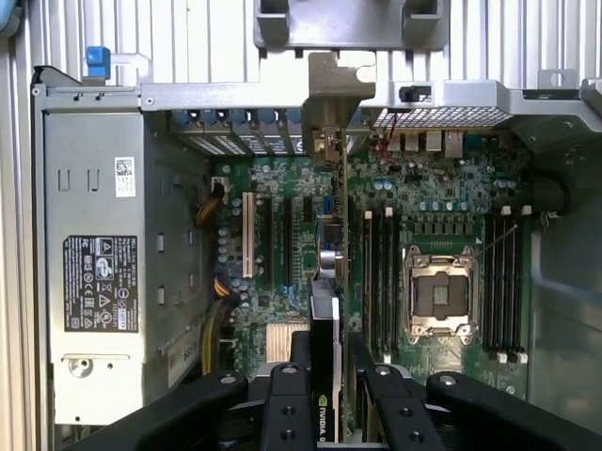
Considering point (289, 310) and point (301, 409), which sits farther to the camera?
point (289, 310)

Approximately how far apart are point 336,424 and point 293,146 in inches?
9.60

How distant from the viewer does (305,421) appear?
84 mm

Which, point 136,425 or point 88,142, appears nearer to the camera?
point 136,425

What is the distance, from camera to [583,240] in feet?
1.007

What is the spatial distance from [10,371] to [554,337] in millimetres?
565

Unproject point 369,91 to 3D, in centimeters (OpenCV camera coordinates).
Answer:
(2.4, -4.9, 13.2)

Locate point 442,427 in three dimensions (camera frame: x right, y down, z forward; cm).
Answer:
(4.0, 5.6, 10.3)

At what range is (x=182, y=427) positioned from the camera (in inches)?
3.54

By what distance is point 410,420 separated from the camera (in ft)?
0.279

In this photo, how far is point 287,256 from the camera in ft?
1.255

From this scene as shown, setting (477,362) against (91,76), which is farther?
(477,362)

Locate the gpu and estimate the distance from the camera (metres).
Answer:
(328,283), 0.164 metres

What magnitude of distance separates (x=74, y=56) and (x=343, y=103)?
40.2 centimetres

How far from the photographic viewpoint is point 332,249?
16.0 centimetres

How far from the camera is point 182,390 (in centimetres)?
10.0

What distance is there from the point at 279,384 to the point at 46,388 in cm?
22.8

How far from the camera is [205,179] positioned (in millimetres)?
370
